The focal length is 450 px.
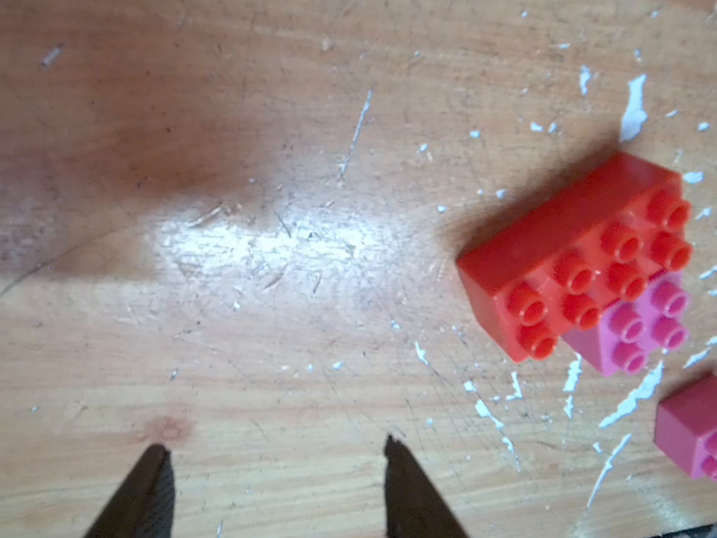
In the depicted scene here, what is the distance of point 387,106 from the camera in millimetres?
119

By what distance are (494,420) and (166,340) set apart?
0.14 metres

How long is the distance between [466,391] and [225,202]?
124 millimetres

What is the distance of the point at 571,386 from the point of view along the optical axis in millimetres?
219

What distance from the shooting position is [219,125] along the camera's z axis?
0.10m

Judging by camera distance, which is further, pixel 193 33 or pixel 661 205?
pixel 661 205

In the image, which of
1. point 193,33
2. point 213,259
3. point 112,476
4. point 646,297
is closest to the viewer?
point 193,33

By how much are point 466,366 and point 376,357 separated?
0.04 meters

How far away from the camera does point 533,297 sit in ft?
0.47

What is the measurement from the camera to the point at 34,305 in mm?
105

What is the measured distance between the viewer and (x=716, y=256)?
0.697 ft

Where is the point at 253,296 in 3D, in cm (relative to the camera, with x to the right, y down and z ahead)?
(-3.1, 0.7, 13.1)

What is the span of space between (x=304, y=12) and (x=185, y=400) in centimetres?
11.1

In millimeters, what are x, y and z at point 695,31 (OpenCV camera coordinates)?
(97, -67, 149)

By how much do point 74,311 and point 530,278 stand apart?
0.13 meters

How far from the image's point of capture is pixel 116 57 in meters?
0.09

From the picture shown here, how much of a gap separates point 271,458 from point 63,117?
5.05 inches

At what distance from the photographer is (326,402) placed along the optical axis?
0.17m

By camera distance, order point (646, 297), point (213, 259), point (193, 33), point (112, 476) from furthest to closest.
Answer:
1. point (646, 297)
2. point (112, 476)
3. point (213, 259)
4. point (193, 33)

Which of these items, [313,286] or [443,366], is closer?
[313,286]

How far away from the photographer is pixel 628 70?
5.74 inches

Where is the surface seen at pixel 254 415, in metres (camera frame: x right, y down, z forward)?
(-0.036, 0.045, 0.155)

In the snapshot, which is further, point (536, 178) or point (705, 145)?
point (705, 145)
